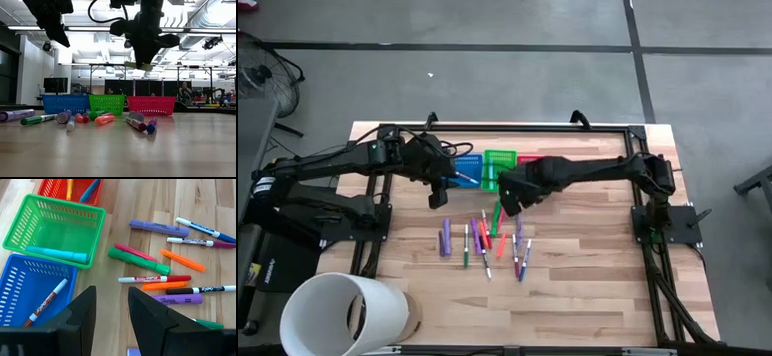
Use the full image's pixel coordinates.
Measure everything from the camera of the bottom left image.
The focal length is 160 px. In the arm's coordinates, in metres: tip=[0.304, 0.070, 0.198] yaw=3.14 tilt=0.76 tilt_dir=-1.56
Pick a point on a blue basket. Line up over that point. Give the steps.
Blue basket: pixel (13, 287)
Going straight down, the gripper lands at: (107, 322)
Offset right in the picture ≈ -0.159 m
Offset up in the picture ≈ 0.052 m
Picture right, in the arm's axes = (cos(yaw), sin(yaw)) = (cos(3.14), sin(3.14)) = (-1.000, 0.002)
Picture up, in the arm's axes = (-sin(yaw), cos(yaw)) = (-0.002, -1.000)
Move = offset right · picture right + offset up · picture up = -0.159 · (-1.000, 0.002) + 0.052 · (-0.002, -1.000) = (0.159, -0.052) m
New position = tip + move = (0.304, 0.070) + (0.159, -0.052) = (0.463, 0.018) m
Length of the move = √(0.159² + (-0.052)²) = 0.167 m
Already lined up (within 0.02 m)? 0.167 ≥ 0.02, so no
